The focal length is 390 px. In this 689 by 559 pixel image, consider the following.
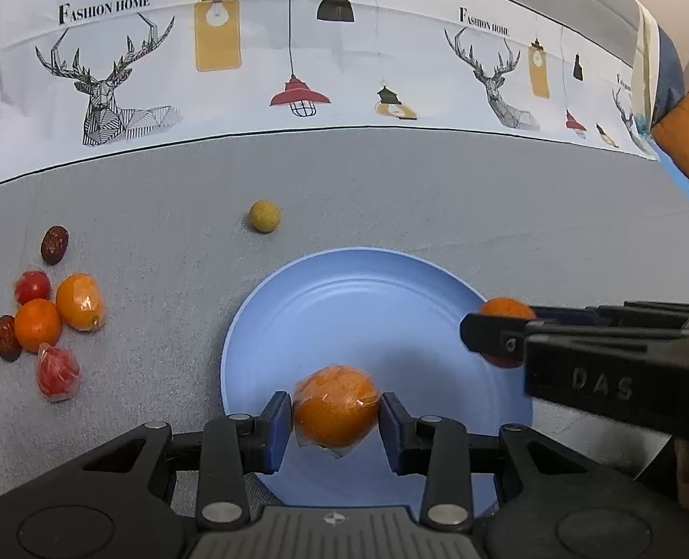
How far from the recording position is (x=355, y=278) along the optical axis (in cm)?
28.4

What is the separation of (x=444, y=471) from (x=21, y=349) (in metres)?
0.28

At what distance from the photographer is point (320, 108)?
468 millimetres

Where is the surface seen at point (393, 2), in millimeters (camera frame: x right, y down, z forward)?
(78, -440, 487)

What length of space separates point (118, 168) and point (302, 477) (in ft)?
1.13

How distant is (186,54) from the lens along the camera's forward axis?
40.9 centimetres

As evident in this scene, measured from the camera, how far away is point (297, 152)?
404 millimetres

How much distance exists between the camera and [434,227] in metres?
0.36

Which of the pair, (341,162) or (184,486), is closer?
(184,486)

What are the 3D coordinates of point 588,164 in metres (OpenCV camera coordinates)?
(0.461, -0.227, 0.600)

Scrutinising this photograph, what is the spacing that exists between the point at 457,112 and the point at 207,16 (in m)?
0.40

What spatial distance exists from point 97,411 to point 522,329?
235mm

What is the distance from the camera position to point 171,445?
8.5 cm

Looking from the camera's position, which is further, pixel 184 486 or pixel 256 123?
pixel 256 123

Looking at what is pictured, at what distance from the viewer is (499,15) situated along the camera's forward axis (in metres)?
0.56

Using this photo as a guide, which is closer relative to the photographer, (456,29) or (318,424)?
(318,424)

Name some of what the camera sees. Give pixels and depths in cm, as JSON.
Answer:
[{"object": "tablecloth", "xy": [256, 67], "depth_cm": 44.9}, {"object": "blue plate", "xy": [297, 320], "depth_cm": 25.6}]

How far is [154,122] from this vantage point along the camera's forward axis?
1.289 feet
